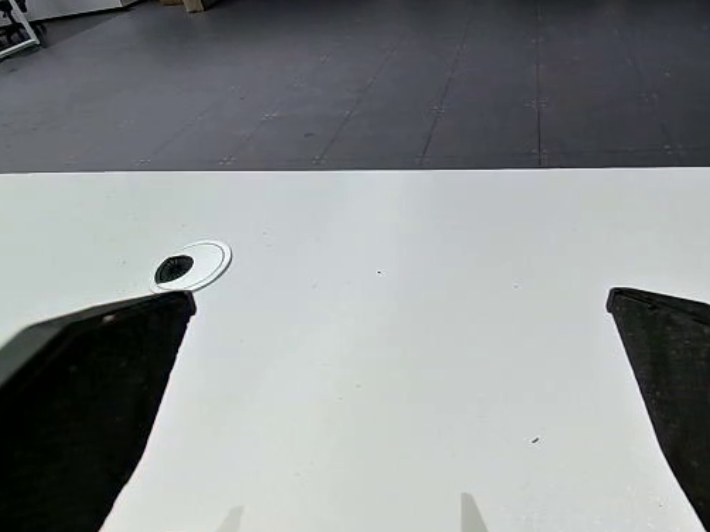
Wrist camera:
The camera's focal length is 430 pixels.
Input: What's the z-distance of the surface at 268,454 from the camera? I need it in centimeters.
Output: 20.5 centimeters
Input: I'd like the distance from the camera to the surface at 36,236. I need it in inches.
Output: 16.3 inches
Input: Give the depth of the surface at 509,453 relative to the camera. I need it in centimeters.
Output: 17.9 centimeters
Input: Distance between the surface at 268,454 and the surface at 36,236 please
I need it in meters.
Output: 0.341 meters
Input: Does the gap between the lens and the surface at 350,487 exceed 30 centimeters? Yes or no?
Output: no
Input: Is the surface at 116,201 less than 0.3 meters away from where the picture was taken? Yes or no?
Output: no
